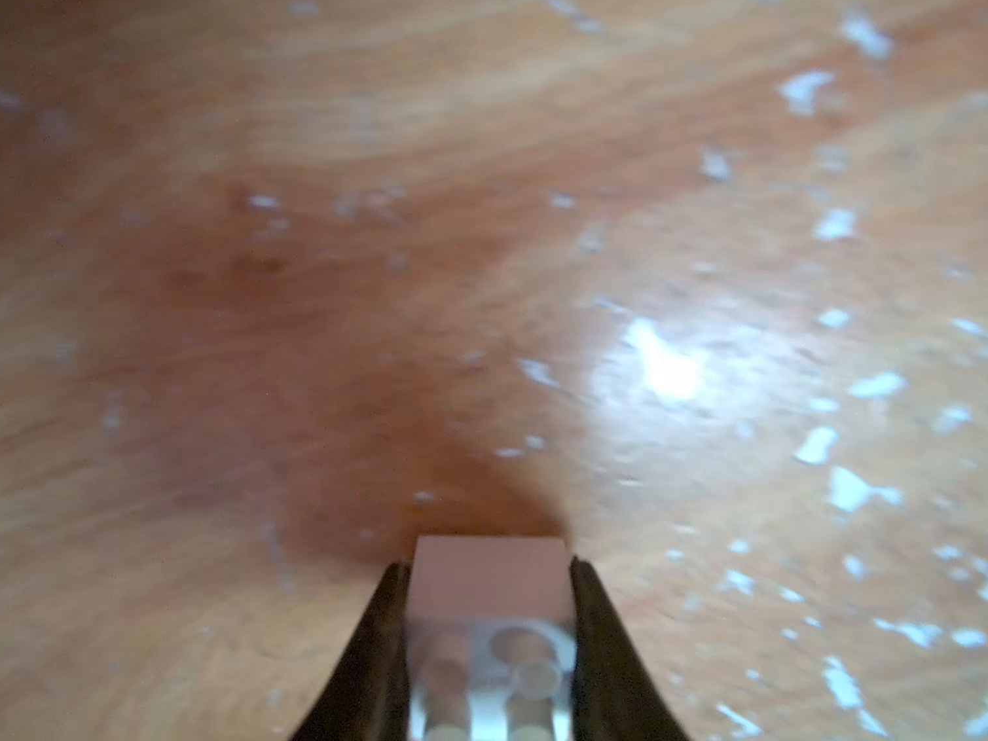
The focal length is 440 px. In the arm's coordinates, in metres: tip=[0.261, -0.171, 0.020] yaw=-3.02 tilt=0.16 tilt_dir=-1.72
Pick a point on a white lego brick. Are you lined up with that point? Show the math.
White lego brick: at (488, 635)
Spot straight below the gripper: (483, 584)
Error right in the picture ≈ 0.001 m
Error up in the picture ≈ 0.005 m (as if seen from straight overhead; perspective puts the point's pixel below the landing spot)
Picture right, in the arm's axes = (cos(yaw), sin(yaw)) = (cos(-3.02), sin(-3.02)) = (-0.993, -0.121)
Picture up, in the arm's axes = (-sin(yaw), cos(yaw)) = (0.121, -0.993)
Move = error right * picture right + error up * picture up = 0.001 * (-0.993, -0.121) + 0.005 * (0.121, -0.993) = (0.000, -0.005) m
Goal = tip + move = (0.261, -0.171) + (0.000, -0.005) = (0.261, -0.176) m
Distance to move = sqrt(0.000^2 + (-0.005)^2) = 0.005 m
Lined up (within 0.02 m)? 0.005 < 0.02, so yes
